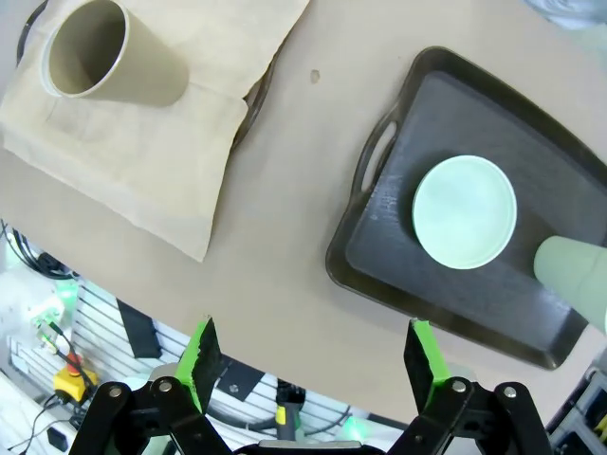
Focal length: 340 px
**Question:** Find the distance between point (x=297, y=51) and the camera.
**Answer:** Approximately 13.7 inches

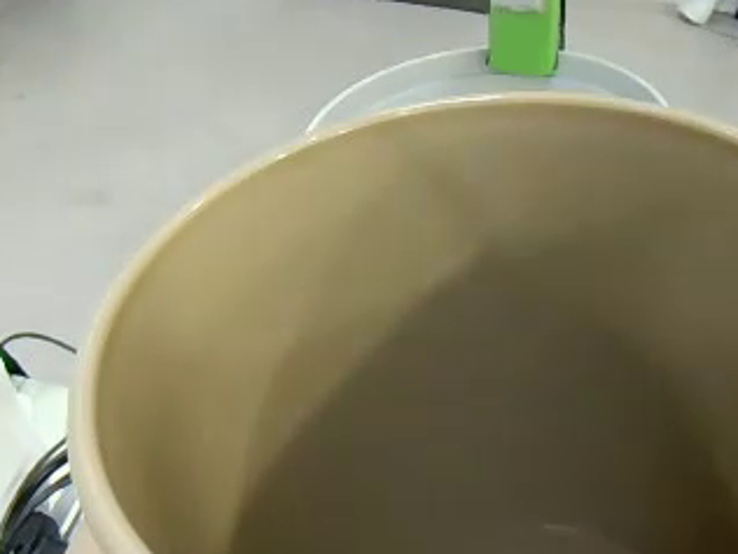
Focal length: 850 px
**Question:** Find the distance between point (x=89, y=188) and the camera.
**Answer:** Approximately 92.0 inches

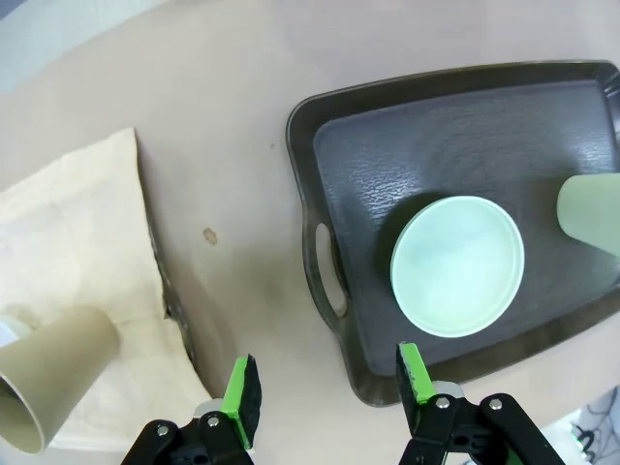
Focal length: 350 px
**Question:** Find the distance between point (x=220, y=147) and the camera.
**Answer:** Approximately 11.3 inches

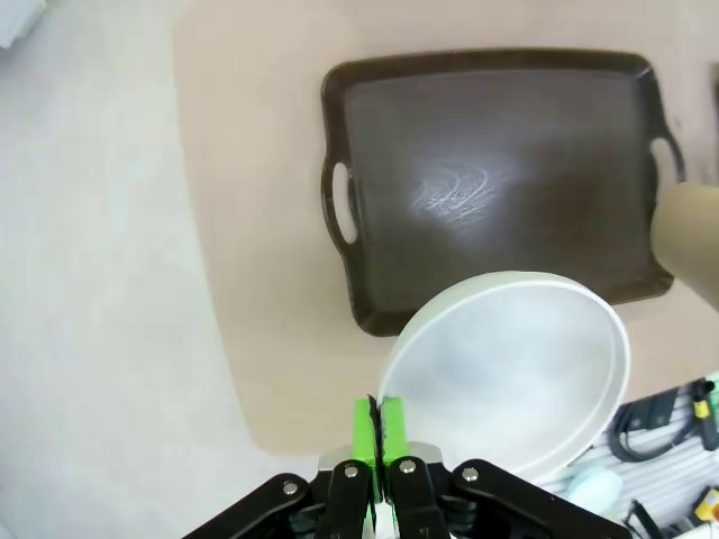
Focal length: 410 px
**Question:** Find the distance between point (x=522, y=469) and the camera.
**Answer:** Approximately 7.3 inches

